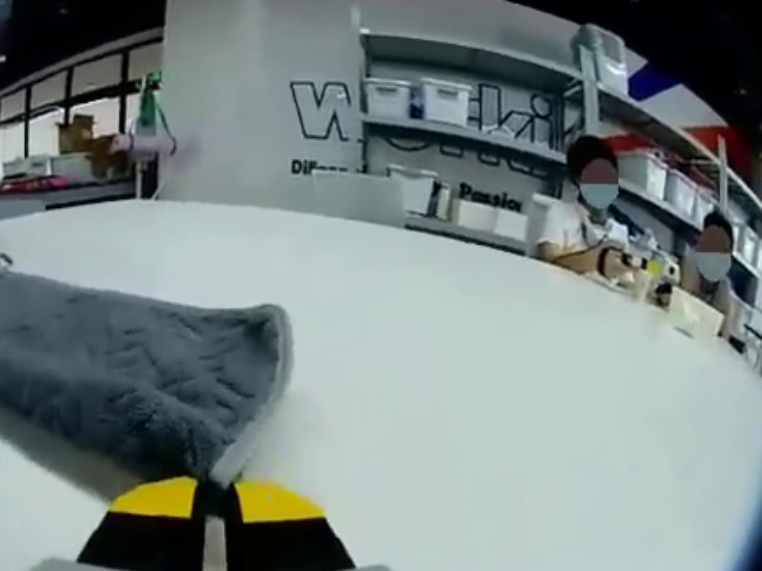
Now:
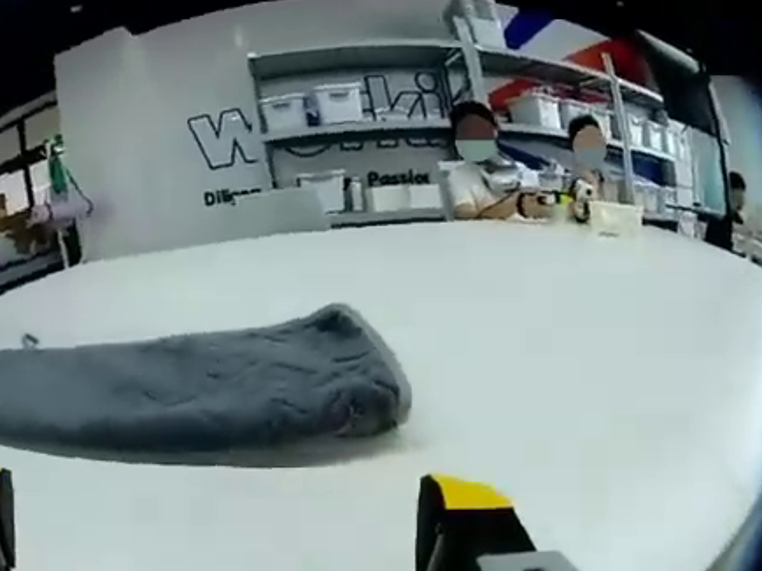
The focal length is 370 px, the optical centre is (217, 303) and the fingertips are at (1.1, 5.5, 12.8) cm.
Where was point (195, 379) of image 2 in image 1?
[77, 344]
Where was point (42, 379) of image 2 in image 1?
out of view
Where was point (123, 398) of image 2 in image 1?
[6, 341]
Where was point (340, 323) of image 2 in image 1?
[264, 332]
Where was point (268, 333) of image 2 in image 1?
[188, 317]
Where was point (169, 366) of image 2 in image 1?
[69, 324]
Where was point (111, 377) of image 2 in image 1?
[16, 317]
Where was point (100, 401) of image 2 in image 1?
out of view
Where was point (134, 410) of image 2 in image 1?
out of view
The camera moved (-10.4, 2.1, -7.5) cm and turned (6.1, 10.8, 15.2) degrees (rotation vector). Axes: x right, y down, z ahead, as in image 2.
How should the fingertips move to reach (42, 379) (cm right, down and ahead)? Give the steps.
Same point in image 1: out of view, so can't triangulate
Depth by eye ≈ 31.7 cm
Right of the camera ≈ -16.6 cm
Down from the camera ≈ 7.1 cm
Offset = (right, down, depth) - fingertips = (-16.6, 7.1, 31.7) - (1.1, 5.5, 12.8) = (-17.7, 1.6, 18.9) cm
Between the fingers? no
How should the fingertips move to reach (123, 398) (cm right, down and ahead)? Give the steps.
Same point in image 1: (6, 341)
Lens distortion: too large to triangulate
Depth by eye ≈ 26.1 cm
Right of the camera ≈ -7.0 cm
Down from the camera ≈ 7.0 cm
Offset = (right, down, depth) - fingertips = (-7.0, 7.0, 26.1) - (1.1, 5.5, 12.8) = (-8.1, 1.5, 13.3) cm
Between the fingers? no
